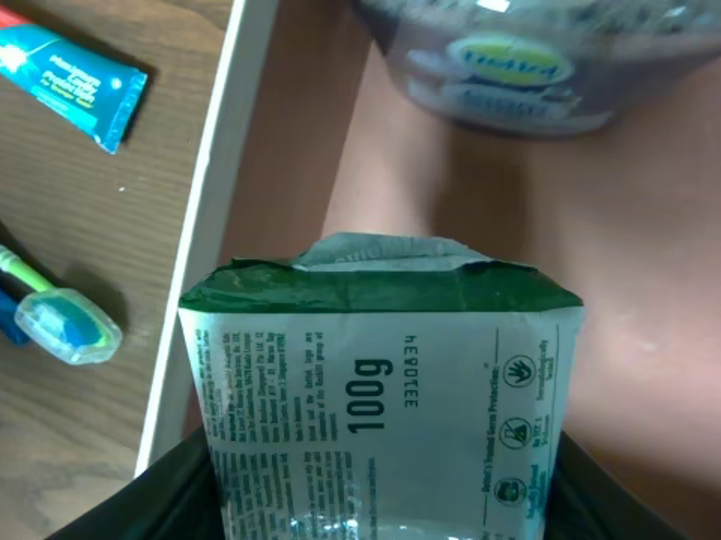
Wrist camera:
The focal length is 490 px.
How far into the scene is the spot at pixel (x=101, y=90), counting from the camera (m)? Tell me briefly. The range from the camera to the spot at pixel (x=101, y=90) is 0.192 m.
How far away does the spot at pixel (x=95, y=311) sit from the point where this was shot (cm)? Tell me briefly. Seen from the camera, the spot at pixel (x=95, y=311) lies at a depth of 20.8 cm.
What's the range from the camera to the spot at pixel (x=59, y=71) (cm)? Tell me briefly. Along the camera's viewing axis, the spot at pixel (x=59, y=71) is 19.2 cm out.
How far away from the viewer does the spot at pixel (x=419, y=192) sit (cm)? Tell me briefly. The distance between the lens and the spot at pixel (x=419, y=192) is 18.0 cm.
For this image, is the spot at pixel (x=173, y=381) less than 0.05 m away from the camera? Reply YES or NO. NO
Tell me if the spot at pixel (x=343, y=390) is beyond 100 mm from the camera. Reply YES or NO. NO
